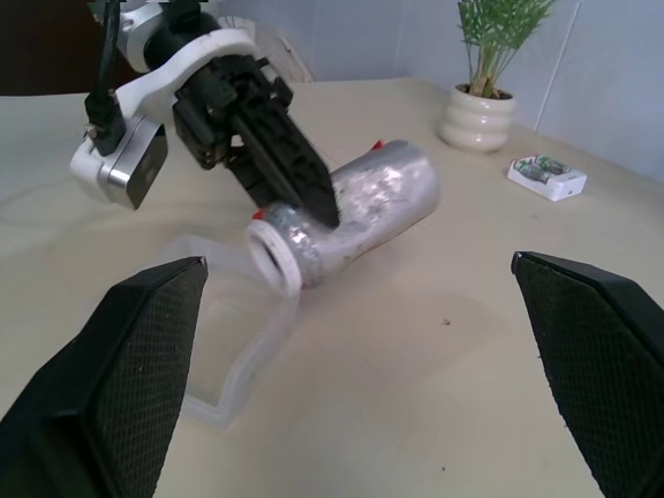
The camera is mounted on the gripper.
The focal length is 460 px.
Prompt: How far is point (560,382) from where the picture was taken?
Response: about 84 millimetres

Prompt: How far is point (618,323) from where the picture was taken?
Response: about 68 millimetres

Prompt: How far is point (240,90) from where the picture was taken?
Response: about 239 millimetres

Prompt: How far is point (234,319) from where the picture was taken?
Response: about 310 millimetres

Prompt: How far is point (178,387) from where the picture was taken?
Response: about 84 millimetres

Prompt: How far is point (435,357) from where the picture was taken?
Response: about 305 millimetres

